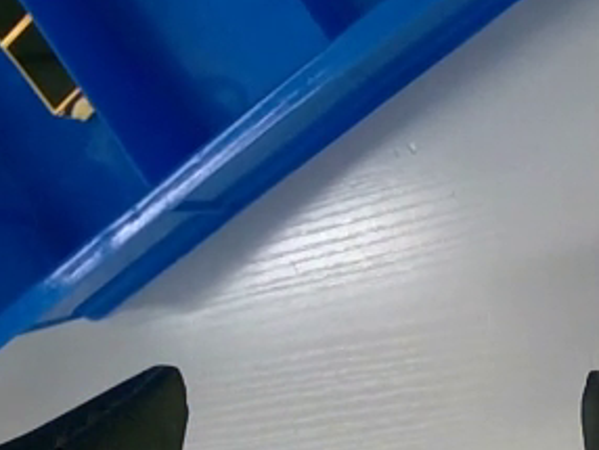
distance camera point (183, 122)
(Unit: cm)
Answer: It's about 36 cm away.
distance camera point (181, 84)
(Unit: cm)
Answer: It's about 36 cm away.
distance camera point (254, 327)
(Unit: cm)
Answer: It's about 36 cm away.
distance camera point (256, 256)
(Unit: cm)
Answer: It's about 36 cm away.
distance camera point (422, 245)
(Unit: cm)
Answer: It's about 33 cm away.
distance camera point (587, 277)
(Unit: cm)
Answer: It's about 31 cm away.
